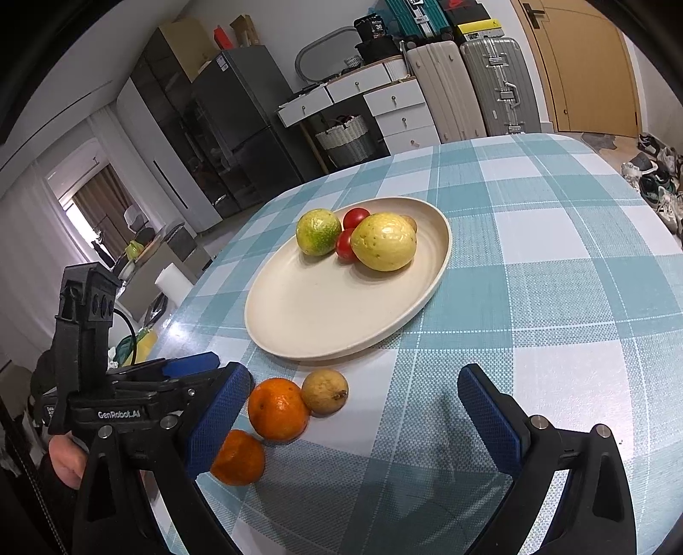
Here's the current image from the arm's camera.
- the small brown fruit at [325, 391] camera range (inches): 6.0
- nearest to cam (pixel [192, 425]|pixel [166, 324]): pixel [192, 425]
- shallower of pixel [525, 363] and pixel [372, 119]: pixel [525, 363]
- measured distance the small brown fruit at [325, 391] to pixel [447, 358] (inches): 3.2
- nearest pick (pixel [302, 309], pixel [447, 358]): pixel [447, 358]
